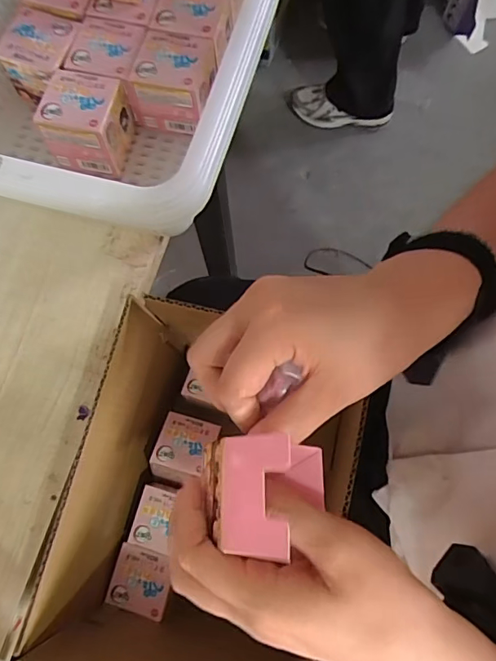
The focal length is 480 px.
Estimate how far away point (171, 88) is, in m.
0.409
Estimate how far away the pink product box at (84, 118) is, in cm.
43.0
